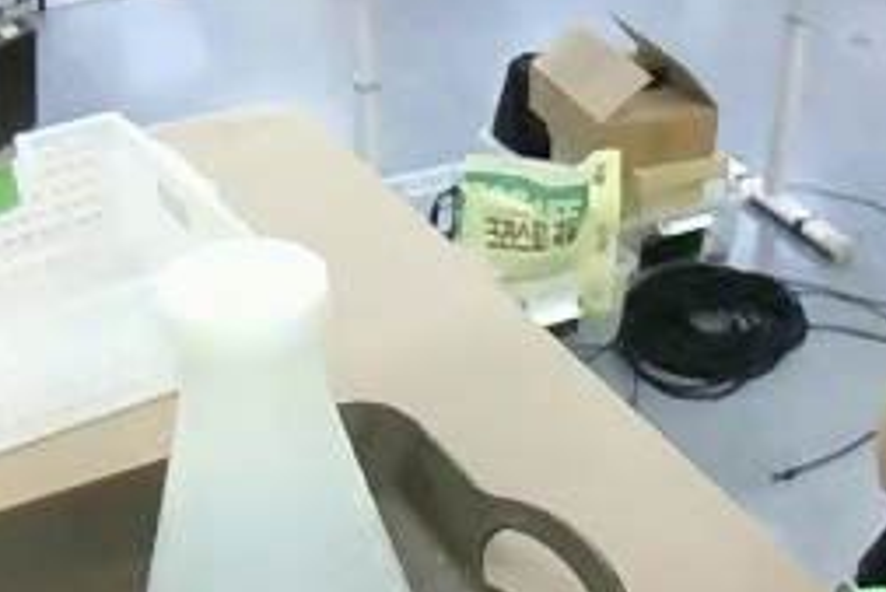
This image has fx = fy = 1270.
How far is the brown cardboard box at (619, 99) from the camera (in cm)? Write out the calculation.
Real size: about 26.6 cm
Edge pixels: (548, 128), (688, 73)
Size in the image = sqrt((688 - 548)^2 + (128 - 73)^2) = 150 px
Depth = focal length * real size / size in the image = 1270 * 26.6 / 150 = 225.2 cm
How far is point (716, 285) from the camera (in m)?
2.16
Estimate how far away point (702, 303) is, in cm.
216.9
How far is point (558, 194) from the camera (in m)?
2.01
